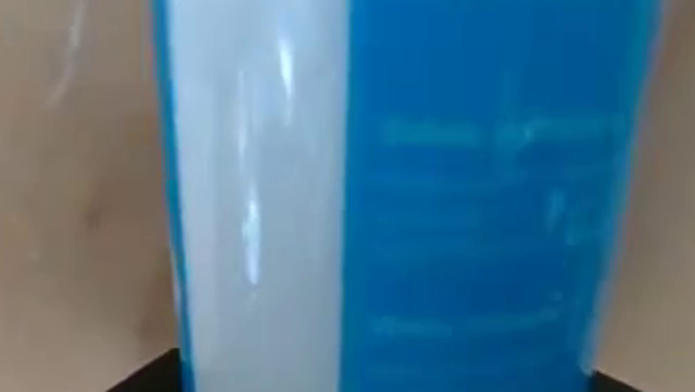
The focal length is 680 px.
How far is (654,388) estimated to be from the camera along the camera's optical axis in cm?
11.6

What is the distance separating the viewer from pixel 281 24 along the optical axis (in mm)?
56

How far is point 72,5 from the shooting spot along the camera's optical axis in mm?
88

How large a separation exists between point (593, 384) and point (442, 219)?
0.141 ft

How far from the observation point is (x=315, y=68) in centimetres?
5.6

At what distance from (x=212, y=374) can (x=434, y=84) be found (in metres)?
0.04

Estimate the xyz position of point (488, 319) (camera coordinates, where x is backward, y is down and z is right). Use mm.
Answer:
(-62, 11, 13)

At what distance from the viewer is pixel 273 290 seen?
0.06 metres

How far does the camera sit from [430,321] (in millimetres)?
61

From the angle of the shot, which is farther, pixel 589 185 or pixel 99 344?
pixel 99 344

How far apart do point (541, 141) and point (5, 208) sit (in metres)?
0.07

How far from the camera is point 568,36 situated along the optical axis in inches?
2.27

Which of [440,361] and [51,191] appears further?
[51,191]

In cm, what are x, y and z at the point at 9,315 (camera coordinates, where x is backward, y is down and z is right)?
(-9.9, 1.8, -5.2)

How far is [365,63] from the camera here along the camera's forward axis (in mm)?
56

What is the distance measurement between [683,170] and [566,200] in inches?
2.07

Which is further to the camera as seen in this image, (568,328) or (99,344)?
(99,344)

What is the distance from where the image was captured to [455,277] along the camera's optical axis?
0.199ft

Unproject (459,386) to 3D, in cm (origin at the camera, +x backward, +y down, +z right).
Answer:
(-6.3, 1.8, 1.0)
